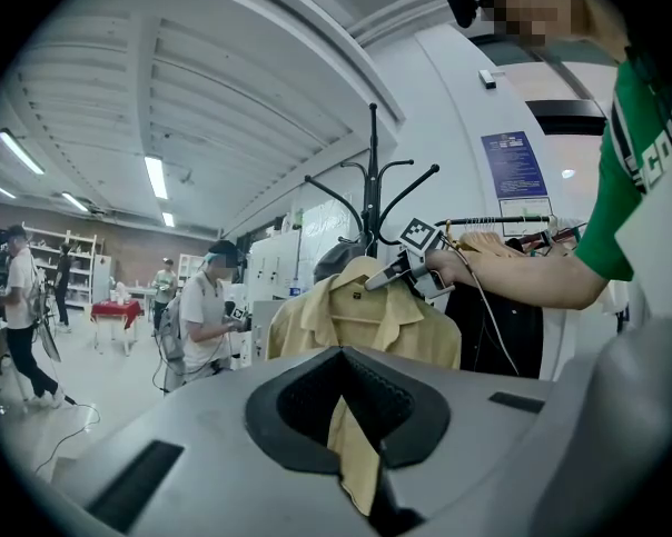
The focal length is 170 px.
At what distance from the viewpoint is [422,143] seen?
99.8 centimetres

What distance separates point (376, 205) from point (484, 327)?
66.2cm

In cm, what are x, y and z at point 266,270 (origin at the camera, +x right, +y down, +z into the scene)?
(-58.5, 2.0, 135.4)

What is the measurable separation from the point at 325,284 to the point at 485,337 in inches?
27.23

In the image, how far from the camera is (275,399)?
0.171 feet

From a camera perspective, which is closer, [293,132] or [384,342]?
[384,342]

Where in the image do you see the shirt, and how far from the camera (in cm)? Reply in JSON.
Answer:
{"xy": [362, 315], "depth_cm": 39.4}

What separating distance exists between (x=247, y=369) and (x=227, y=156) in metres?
2.499

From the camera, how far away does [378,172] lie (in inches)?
19.25

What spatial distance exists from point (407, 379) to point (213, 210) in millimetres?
4659

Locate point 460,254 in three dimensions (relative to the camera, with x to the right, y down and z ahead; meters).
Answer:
(0.245, -0.028, 0.288)

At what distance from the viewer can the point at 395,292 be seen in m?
0.353

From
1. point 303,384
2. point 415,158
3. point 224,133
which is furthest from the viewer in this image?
point 224,133

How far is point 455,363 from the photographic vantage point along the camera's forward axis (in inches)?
11.77

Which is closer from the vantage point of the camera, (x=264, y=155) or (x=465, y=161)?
(x=465, y=161)

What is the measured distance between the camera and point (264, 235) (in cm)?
336.7

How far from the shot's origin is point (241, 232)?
3.873 m

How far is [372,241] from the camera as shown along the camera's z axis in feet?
1.480
